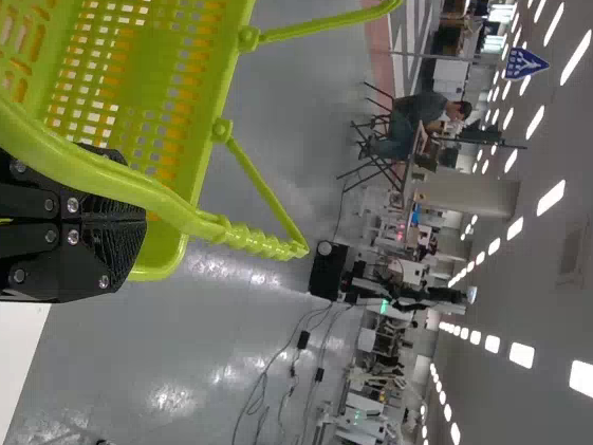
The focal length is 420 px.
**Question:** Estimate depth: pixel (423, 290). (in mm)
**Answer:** 4186

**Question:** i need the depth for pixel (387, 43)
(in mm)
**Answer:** 5516

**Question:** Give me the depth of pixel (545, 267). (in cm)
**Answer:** 568

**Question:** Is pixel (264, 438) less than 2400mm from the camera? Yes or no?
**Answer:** no

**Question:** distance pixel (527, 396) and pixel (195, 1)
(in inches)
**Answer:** 244

